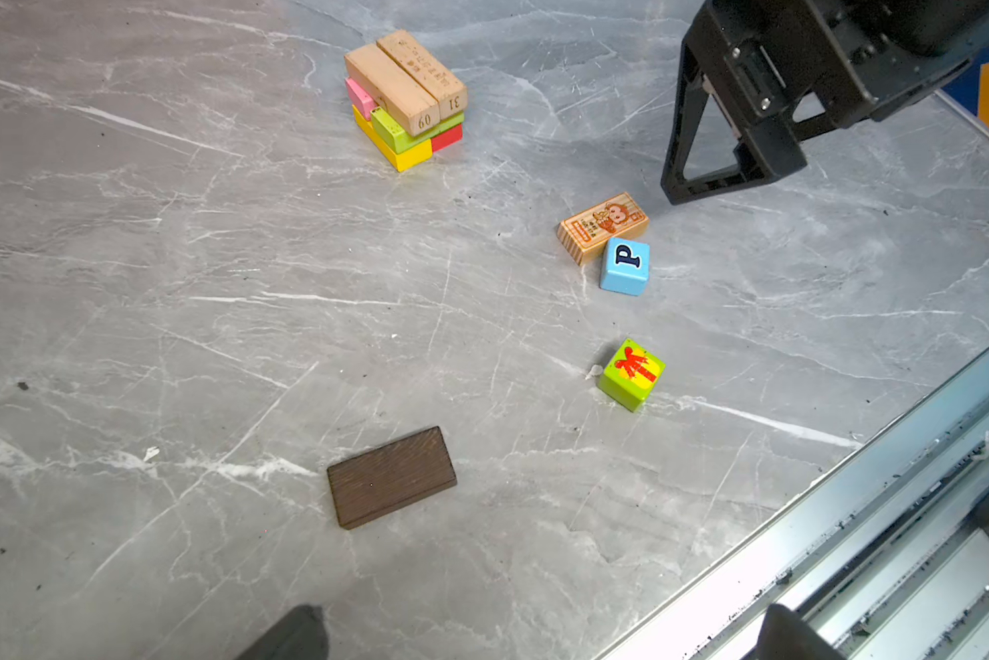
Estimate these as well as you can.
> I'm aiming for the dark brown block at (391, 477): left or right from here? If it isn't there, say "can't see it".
Left.
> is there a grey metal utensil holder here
no
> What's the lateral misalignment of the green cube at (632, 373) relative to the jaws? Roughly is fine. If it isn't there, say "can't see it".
56 millimetres to the right, roughly.
